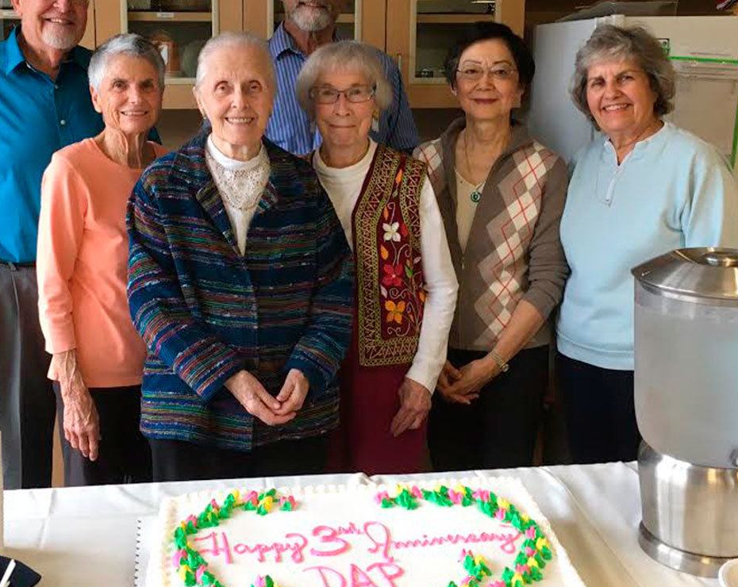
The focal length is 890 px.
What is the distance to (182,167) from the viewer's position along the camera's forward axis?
1.55 metres

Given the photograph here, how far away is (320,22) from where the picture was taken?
2.24 m

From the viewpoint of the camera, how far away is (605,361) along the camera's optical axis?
1868 millimetres

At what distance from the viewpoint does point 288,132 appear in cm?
206

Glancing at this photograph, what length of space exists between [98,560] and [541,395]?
1.18m

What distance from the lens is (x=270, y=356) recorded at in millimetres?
1554

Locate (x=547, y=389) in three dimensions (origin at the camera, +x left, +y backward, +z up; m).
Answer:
(-0.45, -2.30, -0.24)

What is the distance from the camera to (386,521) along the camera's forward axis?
1168 millimetres

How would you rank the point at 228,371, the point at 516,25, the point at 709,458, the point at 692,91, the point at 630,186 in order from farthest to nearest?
1. the point at 516,25
2. the point at 692,91
3. the point at 630,186
4. the point at 228,371
5. the point at 709,458

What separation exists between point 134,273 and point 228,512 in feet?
1.68

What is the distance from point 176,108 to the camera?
252 centimetres

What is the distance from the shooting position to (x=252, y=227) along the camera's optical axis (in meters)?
1.55

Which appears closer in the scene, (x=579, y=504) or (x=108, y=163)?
(x=579, y=504)

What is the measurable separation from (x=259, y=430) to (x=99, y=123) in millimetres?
857

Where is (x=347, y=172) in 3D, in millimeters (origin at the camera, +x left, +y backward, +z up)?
(43, -1752, 240)

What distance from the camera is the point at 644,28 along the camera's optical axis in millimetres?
1928

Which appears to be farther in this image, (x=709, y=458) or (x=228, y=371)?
(x=228, y=371)

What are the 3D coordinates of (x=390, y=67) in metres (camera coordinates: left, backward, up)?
(-0.05, -2.20, 0.56)

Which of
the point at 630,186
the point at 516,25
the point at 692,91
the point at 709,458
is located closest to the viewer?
the point at 709,458

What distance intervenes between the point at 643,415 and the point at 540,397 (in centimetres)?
84

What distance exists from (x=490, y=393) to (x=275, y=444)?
23.0 inches

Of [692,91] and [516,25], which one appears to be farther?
[516,25]

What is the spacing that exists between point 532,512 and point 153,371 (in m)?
0.70
